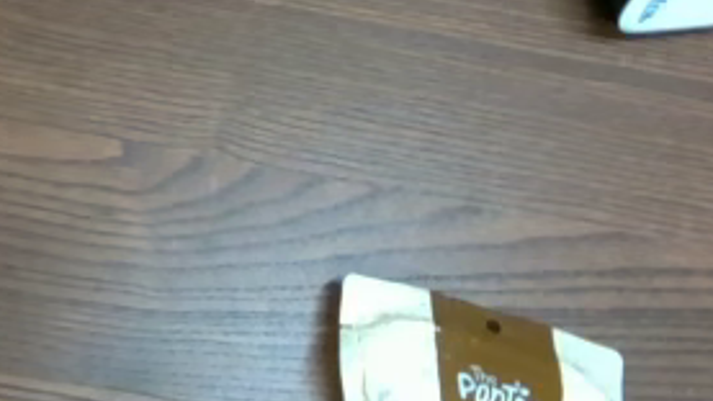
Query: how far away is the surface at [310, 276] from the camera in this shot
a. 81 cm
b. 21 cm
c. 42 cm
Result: c
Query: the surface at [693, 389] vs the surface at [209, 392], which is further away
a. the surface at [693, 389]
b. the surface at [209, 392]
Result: a
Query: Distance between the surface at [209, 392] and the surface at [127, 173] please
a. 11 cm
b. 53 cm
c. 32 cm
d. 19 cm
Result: a
